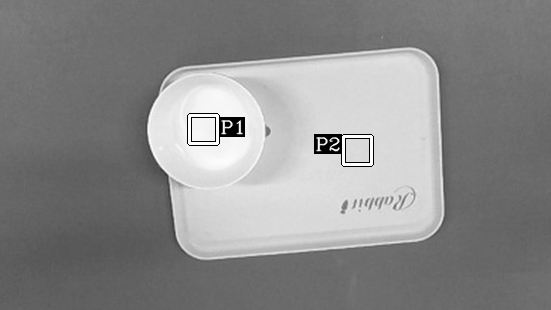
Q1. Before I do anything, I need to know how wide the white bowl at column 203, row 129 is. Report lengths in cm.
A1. It measures about 12.1 centimeters.

